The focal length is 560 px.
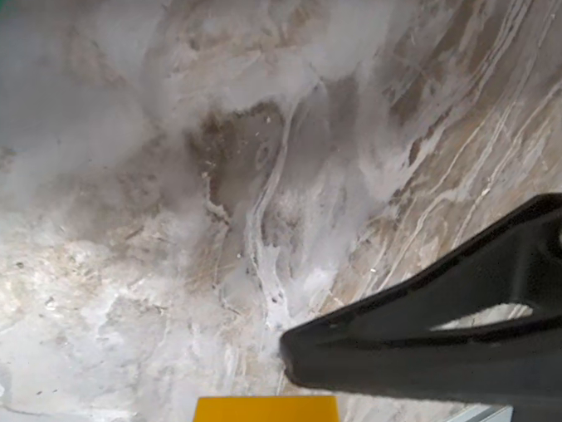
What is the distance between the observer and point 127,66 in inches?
6.48

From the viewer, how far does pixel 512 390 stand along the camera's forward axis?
0.092 metres

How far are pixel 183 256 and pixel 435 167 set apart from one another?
10.9 cm

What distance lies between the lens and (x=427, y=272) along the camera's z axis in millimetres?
127

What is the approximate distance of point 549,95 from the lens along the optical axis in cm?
25.3

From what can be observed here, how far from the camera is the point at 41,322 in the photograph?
175 mm

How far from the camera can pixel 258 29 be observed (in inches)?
7.10

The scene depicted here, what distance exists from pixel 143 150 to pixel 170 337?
65mm

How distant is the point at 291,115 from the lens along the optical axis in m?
0.195

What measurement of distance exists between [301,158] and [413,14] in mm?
58

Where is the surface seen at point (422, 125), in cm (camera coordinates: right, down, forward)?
(5.3, -2.8, 22.4)

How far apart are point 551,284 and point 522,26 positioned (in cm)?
13.6

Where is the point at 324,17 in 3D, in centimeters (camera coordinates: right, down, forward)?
(1.3, -5.5, 19.0)

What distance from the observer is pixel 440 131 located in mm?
230

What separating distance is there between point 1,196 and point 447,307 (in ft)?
0.404

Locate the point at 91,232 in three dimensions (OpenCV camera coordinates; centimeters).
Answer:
(-5.9, 0.7, 17.4)

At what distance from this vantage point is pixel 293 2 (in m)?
0.183
